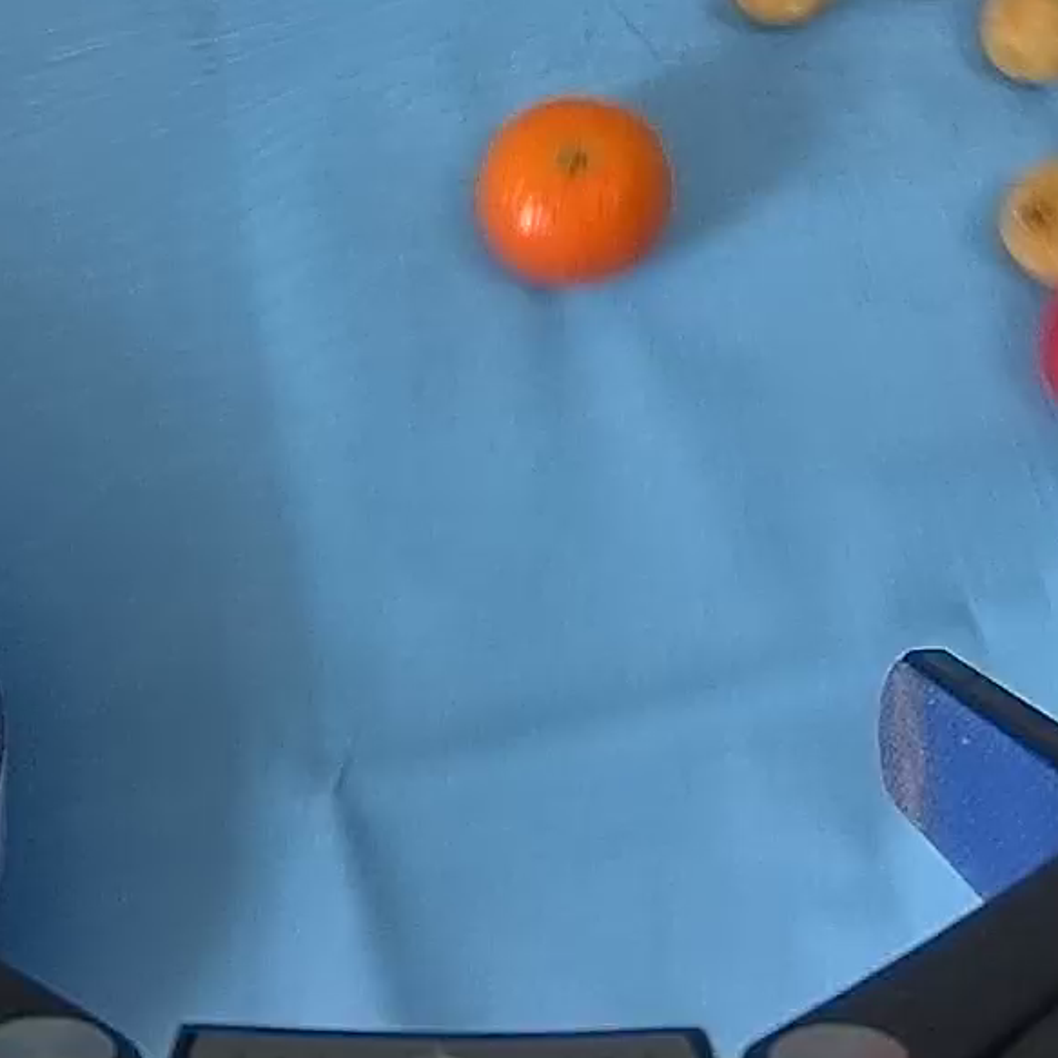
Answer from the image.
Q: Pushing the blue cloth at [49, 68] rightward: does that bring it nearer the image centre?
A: yes
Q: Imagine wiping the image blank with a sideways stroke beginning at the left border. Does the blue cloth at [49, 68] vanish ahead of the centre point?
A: yes
